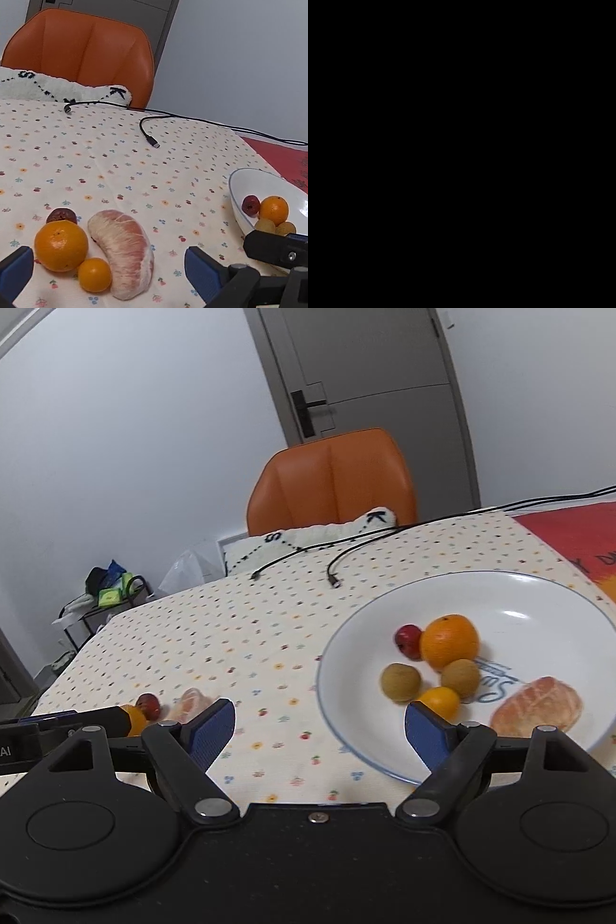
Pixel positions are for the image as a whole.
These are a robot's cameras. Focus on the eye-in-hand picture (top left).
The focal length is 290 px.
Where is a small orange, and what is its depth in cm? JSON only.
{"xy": [95, 274], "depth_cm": 19.5}
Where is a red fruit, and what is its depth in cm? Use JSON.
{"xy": [62, 214], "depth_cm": 23.2}
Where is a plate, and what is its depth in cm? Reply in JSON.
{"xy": [303, 202], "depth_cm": 36.5}
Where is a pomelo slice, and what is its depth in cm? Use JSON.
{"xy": [125, 253], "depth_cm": 22.2}
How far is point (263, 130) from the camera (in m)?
1.059
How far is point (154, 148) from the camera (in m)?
0.439
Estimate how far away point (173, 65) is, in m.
1.629
